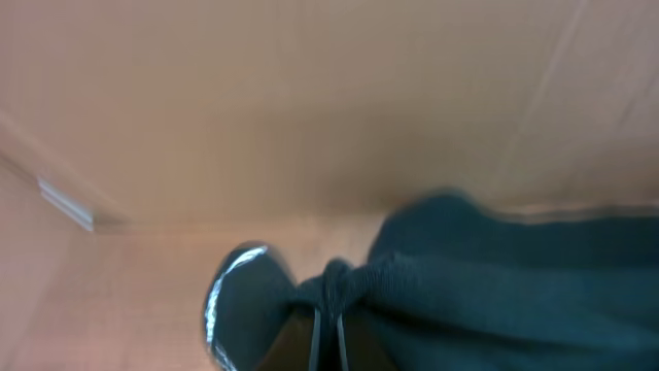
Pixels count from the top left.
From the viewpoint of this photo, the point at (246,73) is 0.367 metres away.
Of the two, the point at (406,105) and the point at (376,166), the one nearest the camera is the point at (406,105).
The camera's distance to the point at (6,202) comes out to 0.535 metres.
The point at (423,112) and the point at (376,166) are 0.113 metres apart.
